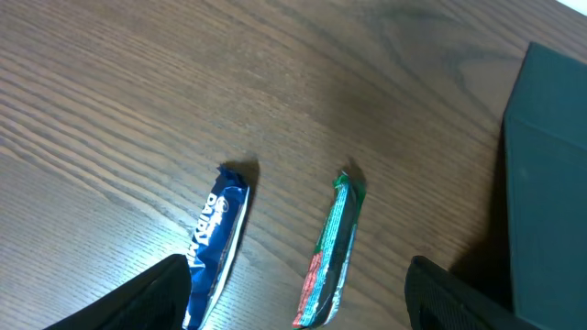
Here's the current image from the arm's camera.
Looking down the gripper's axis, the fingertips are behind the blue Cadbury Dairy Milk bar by 12.1 cm.
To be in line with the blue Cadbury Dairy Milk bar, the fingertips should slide 6.3 cm left.
